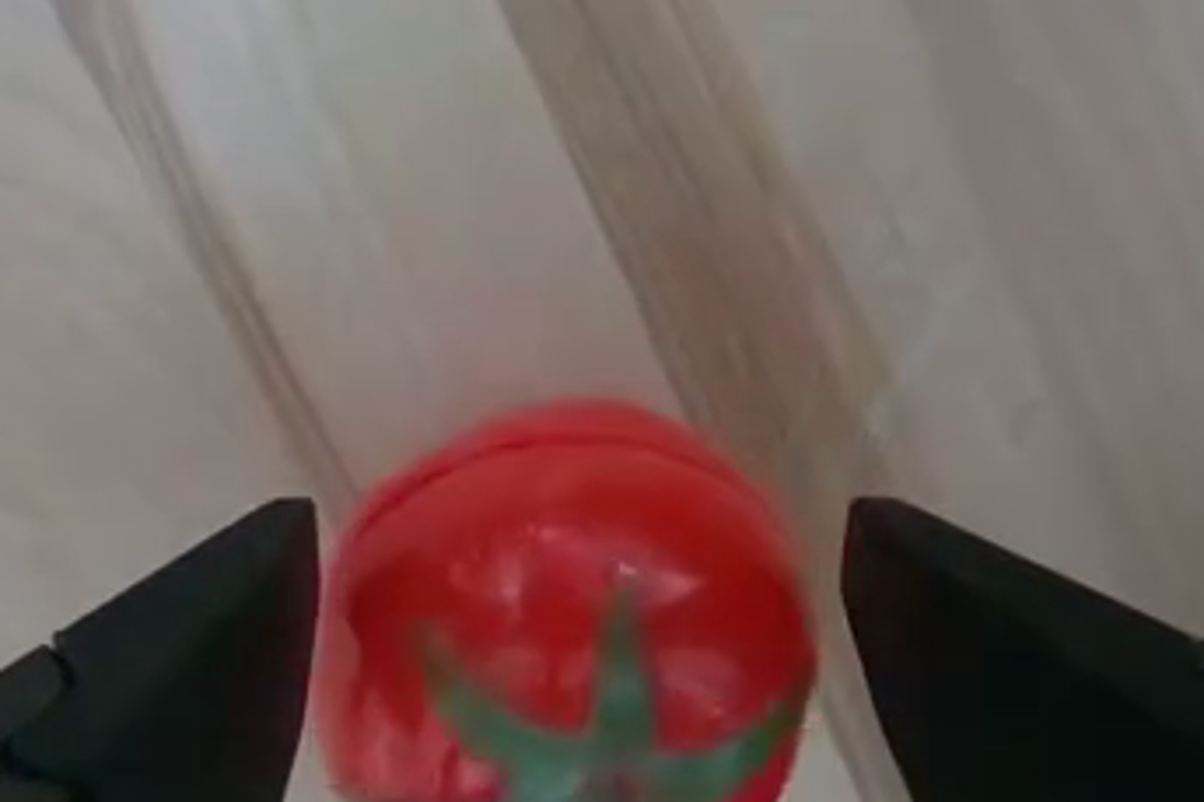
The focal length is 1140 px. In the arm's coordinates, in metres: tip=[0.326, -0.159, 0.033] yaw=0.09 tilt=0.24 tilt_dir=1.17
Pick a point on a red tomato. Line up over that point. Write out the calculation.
Red tomato: at (561, 646)
Where the gripper would land: (589, 553)
Offset right in the image: about -0.003 m
Offset up in the image: about -0.009 m
Image right, in the arm's axes = (cos(yaw), sin(yaw)) = (cos(0.09), sin(0.09)) = (0.996, 0.090)
Image up, in the arm's axes = (-sin(yaw), cos(yaw)) = (-0.090, 0.996)
Move = offset right * image right + offset up * image up = -0.003 * (0.996, 0.090) + (-0.009) * (-0.090, 0.996) = (-0.002, -0.009) m
Goal = tip + move = (0.326, -0.159) + (-0.002, -0.009) = (0.324, -0.168) m
Length of the move = sqrt((-0.002)^2 + (-0.009)^2) = 0.009 m
Lined up already (within 0.02 m)? 0.009 < 0.02, so yes
